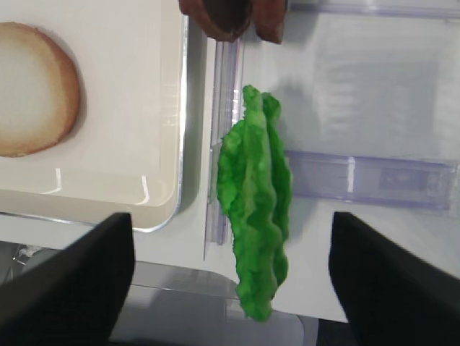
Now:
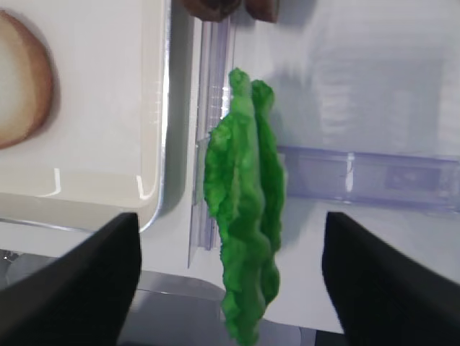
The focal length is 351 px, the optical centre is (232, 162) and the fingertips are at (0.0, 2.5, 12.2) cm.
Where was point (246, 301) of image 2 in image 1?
[262, 280]
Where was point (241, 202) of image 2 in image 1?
[258, 197]
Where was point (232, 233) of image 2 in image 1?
[249, 223]
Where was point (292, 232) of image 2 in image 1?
[296, 229]
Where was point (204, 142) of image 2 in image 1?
[217, 147]
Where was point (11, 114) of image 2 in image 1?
[44, 122]
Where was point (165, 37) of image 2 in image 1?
[182, 52]
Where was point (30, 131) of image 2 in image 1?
[60, 137]
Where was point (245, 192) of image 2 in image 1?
[261, 189]
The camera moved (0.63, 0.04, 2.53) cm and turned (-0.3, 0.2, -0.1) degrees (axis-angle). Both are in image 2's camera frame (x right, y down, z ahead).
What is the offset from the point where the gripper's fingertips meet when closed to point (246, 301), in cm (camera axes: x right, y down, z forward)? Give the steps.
Match in image 1: (262, 280)
Lens distortion: small
Without the rotation = (262, 280) rotated by (0.3, -0.2, 0.1) degrees = (261, 278)
Parallax in y = 278 - 301 = -23 px
Pixels from centre = 278 - 162 = 116 px
Depth = (focal length * move down - pixels from centre * move ahead) / parallax = (351 * 0.04 - 116 * 2.53) / (-23) = (14.04 - 293.48) / (-23) = -279.44 / (-23) = 12.1 cm
Right of the camera = (x - centre x) * depth / focal length = (246 - 232) * 12.1 / 351 = 0.5 cm
Down from the camera = (y - centre y) * depth / focal length = (301 - 162) * 12.1 / 351 = 4.8 cm
From the fingertips = (right, down, depth) - fingertips = (0.5, 4.8, 12.1) - (0.0, 2.5, 12.2) = (0.5, 2.3, -0.1) cm
If I closed now, would that point be between the fingertips? no
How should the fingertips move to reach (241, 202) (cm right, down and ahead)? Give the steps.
Match in image 1: (258, 197)
Lens distortion: small
Without the rotation = (258, 197) rotated by (0.3, -0.2, 0.1) degrees = (257, 195)
Parallax in x = 257 - 241 = 16 px
Pixels from centre = 257 - 232 = 25 px
Depth = (focal length * move right - pixels from centre * move ahead) / parallax = (351 * 0.63 - 25 * 2.53) / 16 = (221.13 - 63.25) / 16 = 157.88 / 16 = 9.9 cm
Right of the camera = (x - centre x) * depth / focal length = (241 - 232) * 9.9 / 351 = 0.3 cm
Down from the camera = (y - centre y) * depth / focal length = (202 - 162) * 9.9 / 351 = 1.1 cm
From the fingertips = (right, down, depth) - fingertips = (0.3, 1.1, 9.9) - (0.0, 2.5, 12.2) = (0.3, -1.4, -2.3) cm
If I closed now, would that point be between the fingertips? no
